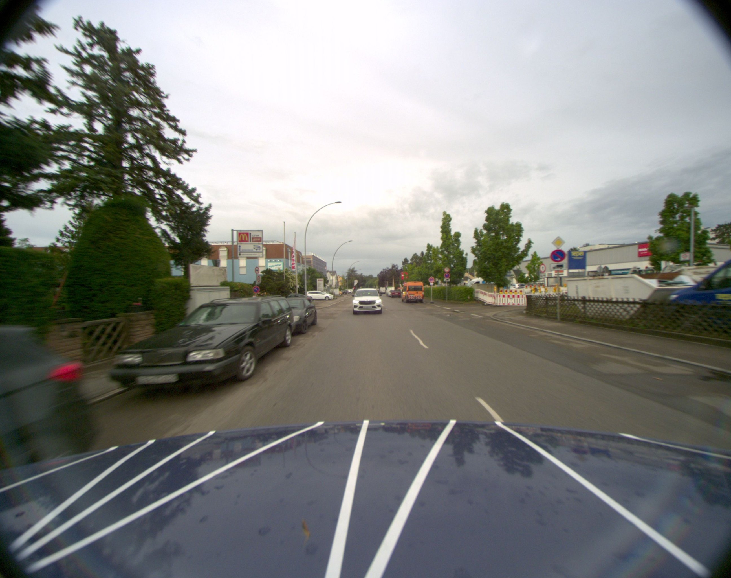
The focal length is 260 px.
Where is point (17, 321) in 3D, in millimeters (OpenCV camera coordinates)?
(-5866, 504, 4302)

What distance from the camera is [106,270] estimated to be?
21.1ft

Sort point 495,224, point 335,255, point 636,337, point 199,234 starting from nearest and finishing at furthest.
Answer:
point 636,337 < point 199,234 < point 495,224 < point 335,255

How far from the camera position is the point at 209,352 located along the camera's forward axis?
3887mm

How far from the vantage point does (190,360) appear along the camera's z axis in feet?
12.3

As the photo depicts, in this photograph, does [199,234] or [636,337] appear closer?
[636,337]

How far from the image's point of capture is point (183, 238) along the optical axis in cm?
1123

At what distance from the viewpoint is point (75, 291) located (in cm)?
640

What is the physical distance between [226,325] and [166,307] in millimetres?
2567

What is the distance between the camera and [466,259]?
29.9 meters

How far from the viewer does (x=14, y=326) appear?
4342 mm

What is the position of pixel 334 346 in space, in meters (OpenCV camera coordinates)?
(-0.98, 1.63, 7.65)

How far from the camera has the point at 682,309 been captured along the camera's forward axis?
722cm

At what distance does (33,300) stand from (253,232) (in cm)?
874

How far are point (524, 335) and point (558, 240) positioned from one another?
526 centimetres

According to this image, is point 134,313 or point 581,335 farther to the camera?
point 581,335

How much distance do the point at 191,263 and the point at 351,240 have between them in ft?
111

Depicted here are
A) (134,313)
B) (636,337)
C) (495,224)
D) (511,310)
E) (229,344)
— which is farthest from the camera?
(495,224)

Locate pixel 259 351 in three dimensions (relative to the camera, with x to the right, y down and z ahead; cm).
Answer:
(-216, 119, 517)

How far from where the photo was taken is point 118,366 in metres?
3.67

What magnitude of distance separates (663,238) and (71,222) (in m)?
57.1

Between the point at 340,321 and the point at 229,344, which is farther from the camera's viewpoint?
the point at 340,321

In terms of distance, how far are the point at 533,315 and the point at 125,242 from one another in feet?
56.7
